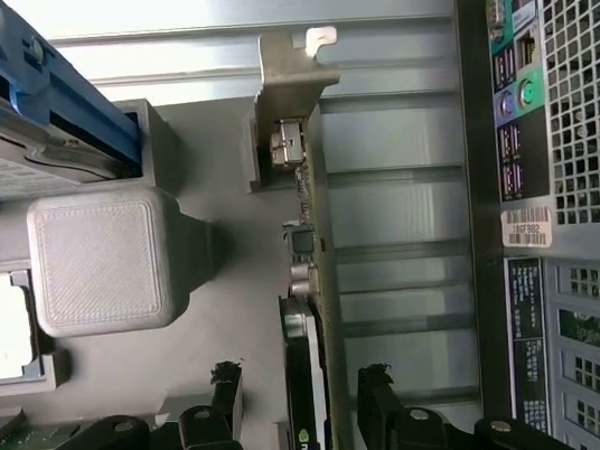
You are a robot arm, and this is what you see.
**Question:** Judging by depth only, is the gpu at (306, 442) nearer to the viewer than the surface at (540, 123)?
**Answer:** Yes.

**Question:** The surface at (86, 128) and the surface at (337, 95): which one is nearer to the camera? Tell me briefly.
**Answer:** The surface at (86, 128), by the look of it.

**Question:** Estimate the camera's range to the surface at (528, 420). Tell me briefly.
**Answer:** Close to 8.7 inches.

